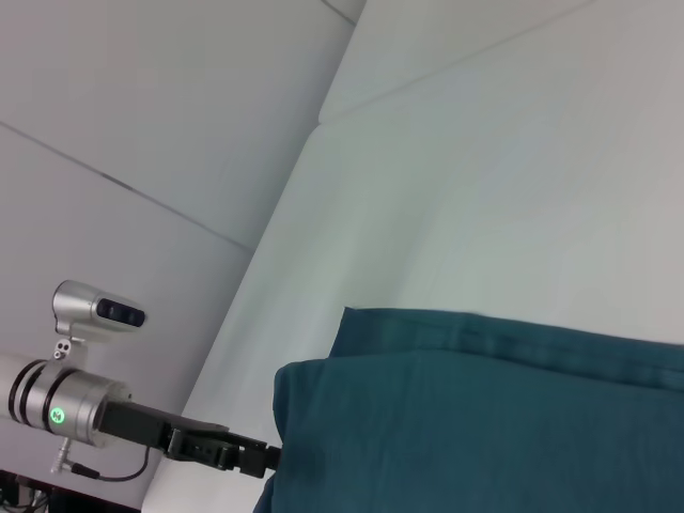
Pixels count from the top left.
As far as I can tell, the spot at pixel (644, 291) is 13.8 inches from the camera.
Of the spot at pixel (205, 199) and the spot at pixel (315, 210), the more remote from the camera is the spot at pixel (205, 199).
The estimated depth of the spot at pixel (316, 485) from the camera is 20.8 inches.
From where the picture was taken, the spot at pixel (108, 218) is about 40.8 inches away.
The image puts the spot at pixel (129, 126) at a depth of 40.5 inches.
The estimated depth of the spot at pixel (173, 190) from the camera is 42.1 inches.
